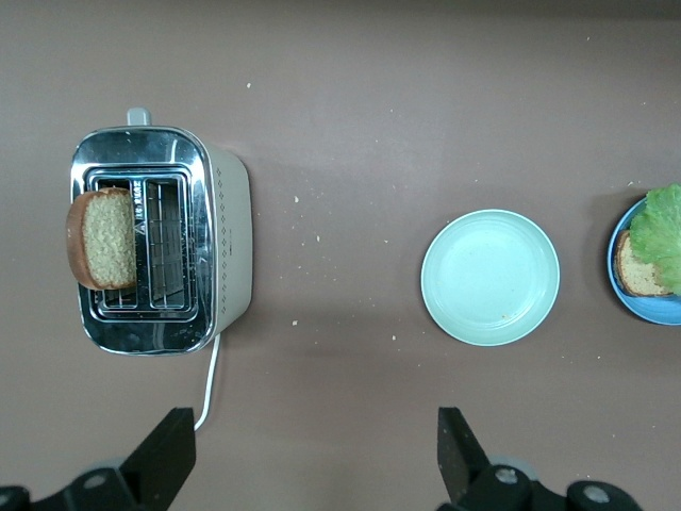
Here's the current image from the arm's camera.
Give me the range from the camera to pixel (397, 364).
24.6 inches.
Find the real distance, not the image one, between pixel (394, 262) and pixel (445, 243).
3.1 inches.
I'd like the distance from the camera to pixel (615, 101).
22.7 inches.
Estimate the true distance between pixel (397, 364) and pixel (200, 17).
22.8 inches.
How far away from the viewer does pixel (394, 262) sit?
24.0 inches.
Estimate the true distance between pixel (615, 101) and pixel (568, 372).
15.7 inches.
